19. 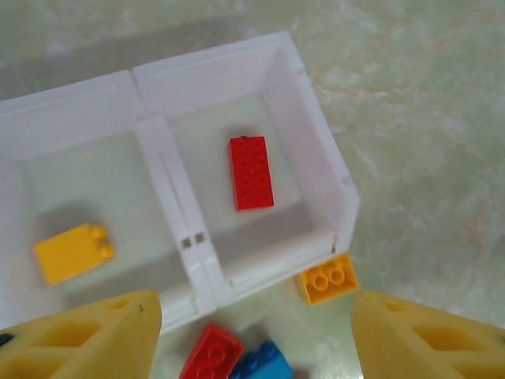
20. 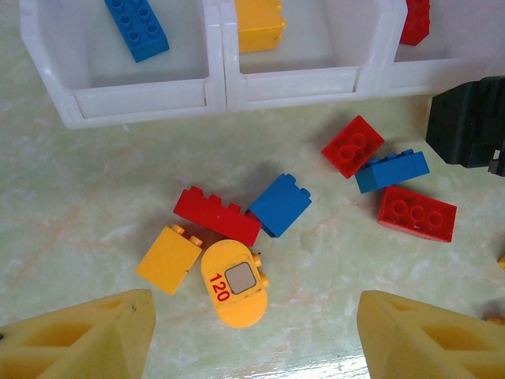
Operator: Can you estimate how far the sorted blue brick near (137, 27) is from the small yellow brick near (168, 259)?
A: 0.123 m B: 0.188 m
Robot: B
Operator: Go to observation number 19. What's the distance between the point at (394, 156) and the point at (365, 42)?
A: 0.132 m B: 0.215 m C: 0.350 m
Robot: A
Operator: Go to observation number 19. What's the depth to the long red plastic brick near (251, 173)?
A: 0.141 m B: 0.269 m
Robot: B
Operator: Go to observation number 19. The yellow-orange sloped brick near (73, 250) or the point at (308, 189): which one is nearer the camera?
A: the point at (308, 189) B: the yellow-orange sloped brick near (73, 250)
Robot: B
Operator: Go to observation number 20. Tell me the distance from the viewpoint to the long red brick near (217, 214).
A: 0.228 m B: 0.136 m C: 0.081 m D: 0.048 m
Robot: A
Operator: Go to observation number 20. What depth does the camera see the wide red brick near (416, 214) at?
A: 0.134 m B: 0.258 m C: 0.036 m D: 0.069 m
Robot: B
